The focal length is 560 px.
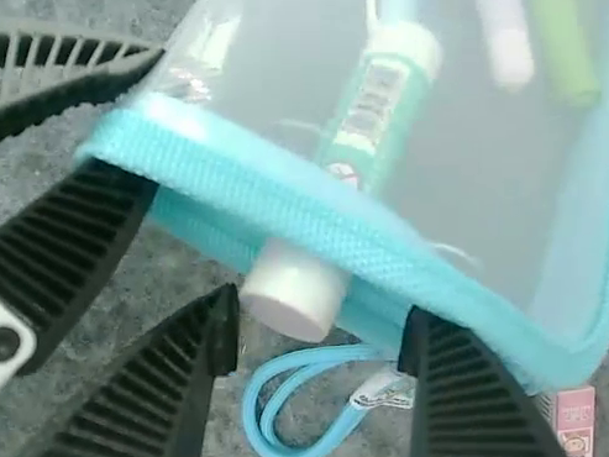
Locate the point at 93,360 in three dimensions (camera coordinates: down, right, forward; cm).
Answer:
(5.3, -8.5, 22.5)

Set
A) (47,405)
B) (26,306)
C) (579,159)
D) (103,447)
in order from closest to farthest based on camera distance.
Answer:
(103,447) → (26,306) → (579,159) → (47,405)

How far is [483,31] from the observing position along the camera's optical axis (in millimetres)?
188

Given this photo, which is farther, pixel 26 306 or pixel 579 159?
pixel 579 159

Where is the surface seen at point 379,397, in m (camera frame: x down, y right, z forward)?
(0.070, 0.031, 0.235)

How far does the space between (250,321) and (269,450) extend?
0.179 feet

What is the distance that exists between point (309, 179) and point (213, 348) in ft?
0.134

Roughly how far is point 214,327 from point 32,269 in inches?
1.58

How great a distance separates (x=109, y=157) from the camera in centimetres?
12.7

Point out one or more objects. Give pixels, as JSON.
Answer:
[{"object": "glue stick", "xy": [374, 106]}]

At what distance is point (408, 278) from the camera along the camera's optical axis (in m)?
0.121

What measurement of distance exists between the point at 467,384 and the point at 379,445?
0.518 feet

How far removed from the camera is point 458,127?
0.178m

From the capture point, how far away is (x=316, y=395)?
236 mm

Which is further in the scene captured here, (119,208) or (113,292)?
(113,292)

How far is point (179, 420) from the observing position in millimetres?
90

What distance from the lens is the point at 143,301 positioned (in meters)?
0.223

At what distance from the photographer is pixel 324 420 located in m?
0.238
